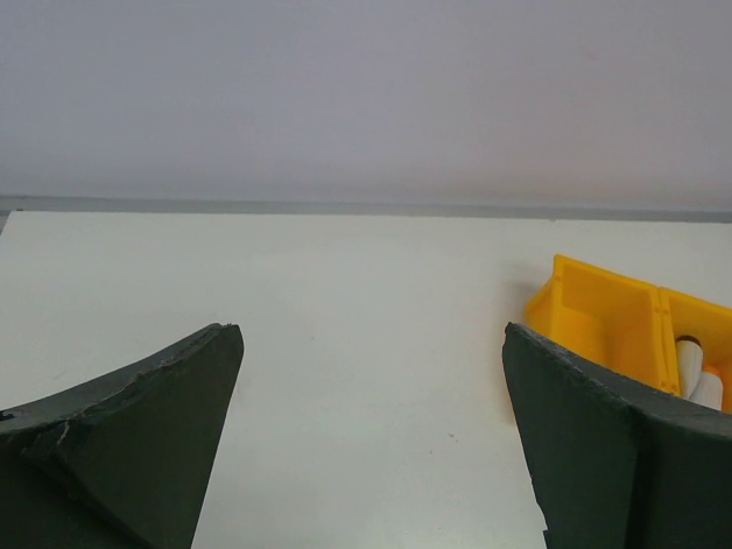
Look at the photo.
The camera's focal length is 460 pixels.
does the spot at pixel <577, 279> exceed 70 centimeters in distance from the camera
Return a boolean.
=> false
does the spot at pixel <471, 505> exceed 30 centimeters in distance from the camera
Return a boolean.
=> true
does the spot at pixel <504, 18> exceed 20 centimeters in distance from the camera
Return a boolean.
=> true
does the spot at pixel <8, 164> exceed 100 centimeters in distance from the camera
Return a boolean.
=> false
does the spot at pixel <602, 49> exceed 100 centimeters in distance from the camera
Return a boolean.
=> false
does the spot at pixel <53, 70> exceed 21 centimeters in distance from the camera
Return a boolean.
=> true
